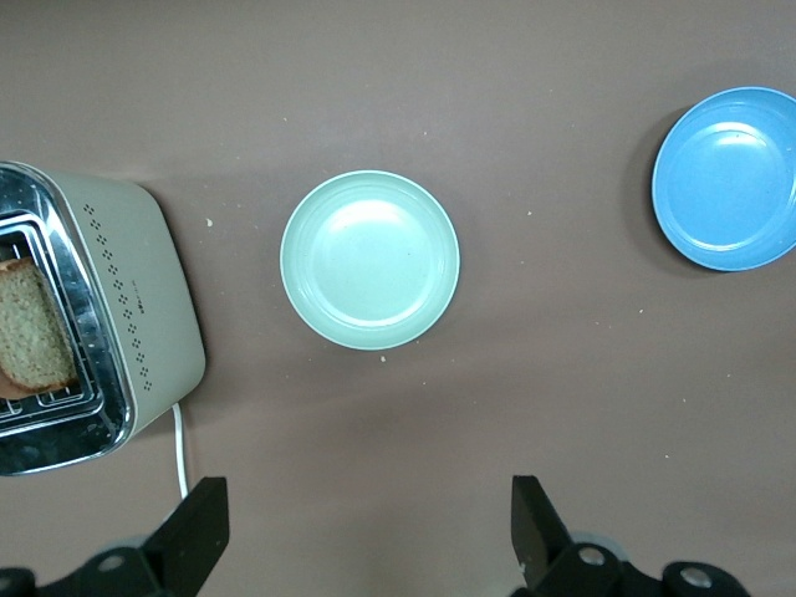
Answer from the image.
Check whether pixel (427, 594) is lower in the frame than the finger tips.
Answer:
Yes.
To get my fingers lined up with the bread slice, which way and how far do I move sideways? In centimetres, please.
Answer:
27.4 cm left.
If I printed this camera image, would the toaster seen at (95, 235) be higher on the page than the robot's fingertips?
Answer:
Yes.
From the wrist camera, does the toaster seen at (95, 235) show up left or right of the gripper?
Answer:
Left.
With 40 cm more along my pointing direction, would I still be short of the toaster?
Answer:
No.
